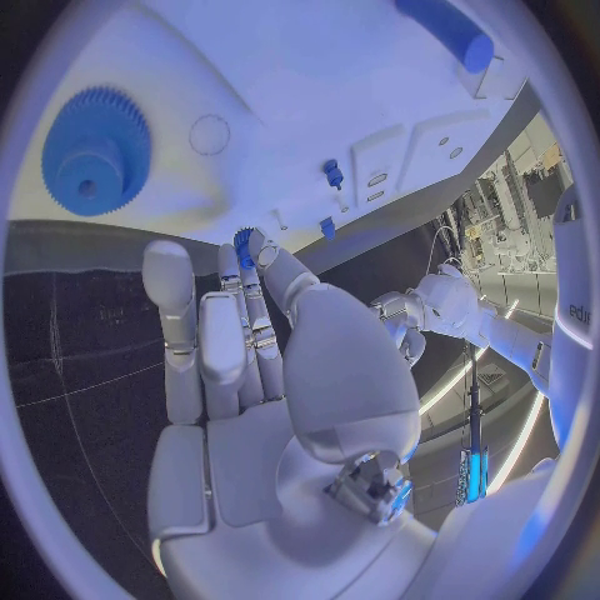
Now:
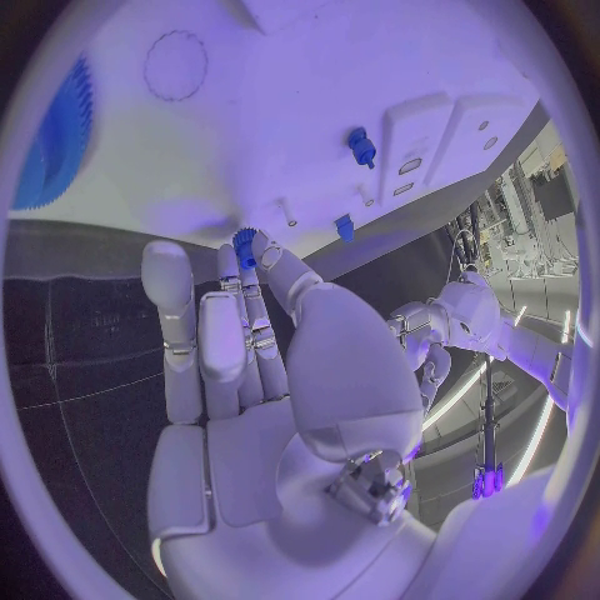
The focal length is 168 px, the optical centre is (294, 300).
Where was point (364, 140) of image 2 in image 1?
[335, 169]
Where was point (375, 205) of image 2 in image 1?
[352, 209]
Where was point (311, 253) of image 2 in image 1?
[300, 249]
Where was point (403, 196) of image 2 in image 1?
[376, 201]
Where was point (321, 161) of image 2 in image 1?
[304, 183]
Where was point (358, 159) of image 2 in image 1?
[330, 182]
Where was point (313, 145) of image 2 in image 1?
[297, 174]
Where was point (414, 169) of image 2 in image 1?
[381, 181]
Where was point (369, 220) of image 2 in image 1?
[348, 221]
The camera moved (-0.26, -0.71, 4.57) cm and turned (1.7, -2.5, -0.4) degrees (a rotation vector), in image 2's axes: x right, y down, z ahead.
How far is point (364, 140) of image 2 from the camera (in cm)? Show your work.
In image 1: (335, 169)
Lens distortion: too large to triangulate
Depth by eye: about 8.1 cm
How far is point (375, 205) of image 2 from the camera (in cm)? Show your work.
In image 1: (352, 209)
Lens distortion: too large to triangulate
Depth by eye: about 18.1 cm
